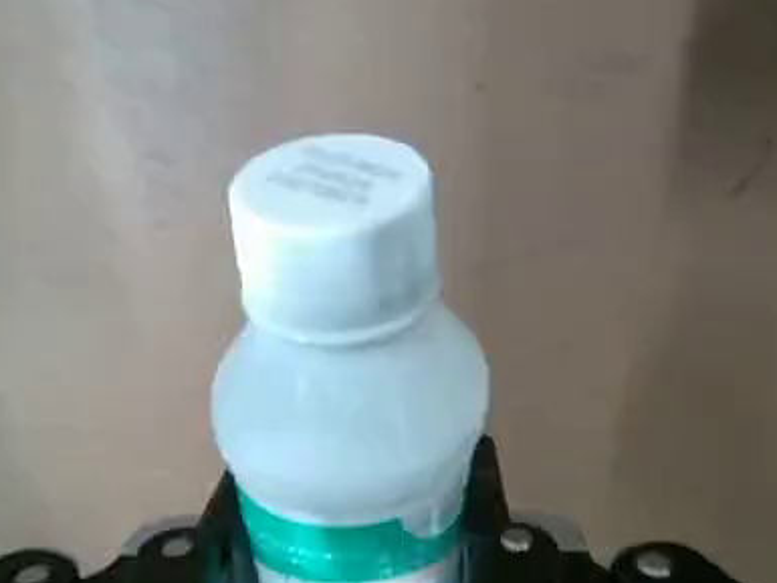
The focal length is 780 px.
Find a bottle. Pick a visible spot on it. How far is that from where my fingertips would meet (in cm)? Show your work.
Where the fingertips would meet: pixel (371, 468), depth ≈ 15.6 cm
Bottle: pixel (352, 384), depth ≈ 11.5 cm
Ahead = object depth - fingertip depth = 11.5 - 15.6 = -4.1 cm
Right of the fingertips ≈ -0.1 cm
Down from the fingertips ≈ -2.7 cm
Distance = sqrt(ahead^2 + right^2 + down^2) = sqrt((-4.1)^2 + (-0.1)^2 + (-2.7)^2) = 4.9 cm
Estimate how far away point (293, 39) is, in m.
0.232
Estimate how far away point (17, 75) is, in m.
0.257
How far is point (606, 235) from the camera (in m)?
0.247
